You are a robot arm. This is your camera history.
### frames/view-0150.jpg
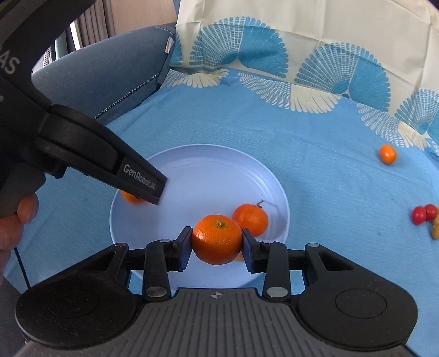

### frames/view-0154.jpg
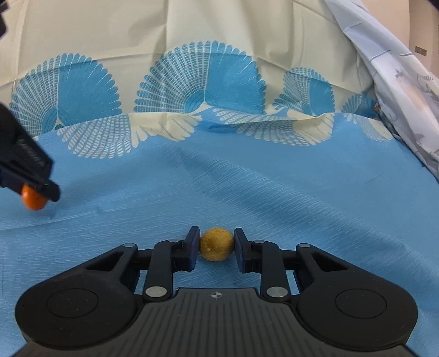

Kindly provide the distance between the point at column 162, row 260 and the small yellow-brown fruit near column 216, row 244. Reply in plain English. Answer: Approximately 5.5 centimetres.
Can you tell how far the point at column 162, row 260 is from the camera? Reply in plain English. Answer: The depth is 7.7 centimetres.
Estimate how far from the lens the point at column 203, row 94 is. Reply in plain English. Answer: It's roughly 37.2 centimetres from the lens.
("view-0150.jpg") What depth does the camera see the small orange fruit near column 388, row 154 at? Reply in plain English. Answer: The camera is 27.7 centimetres from the small orange fruit near column 388, row 154.
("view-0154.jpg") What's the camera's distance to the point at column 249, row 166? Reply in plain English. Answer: The depth is 25.6 centimetres.
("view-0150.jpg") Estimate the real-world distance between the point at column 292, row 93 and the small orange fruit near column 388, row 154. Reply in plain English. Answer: Somewhere around 25.4 centimetres.
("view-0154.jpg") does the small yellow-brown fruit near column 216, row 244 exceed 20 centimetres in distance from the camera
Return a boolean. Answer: false
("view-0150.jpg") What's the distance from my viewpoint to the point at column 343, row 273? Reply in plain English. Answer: About 6.0 centimetres.
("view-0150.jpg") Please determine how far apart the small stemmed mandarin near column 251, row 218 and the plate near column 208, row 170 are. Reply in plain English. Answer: My estimate is 9.9 centimetres.
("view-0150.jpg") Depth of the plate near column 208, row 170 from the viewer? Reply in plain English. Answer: 26.7 centimetres or so.
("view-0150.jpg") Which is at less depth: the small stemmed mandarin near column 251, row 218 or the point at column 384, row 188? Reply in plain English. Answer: The small stemmed mandarin near column 251, row 218, it seems.
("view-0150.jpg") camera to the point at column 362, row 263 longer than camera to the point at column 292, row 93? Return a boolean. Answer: false
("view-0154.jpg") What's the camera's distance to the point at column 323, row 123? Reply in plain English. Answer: That's 37.5 centimetres.
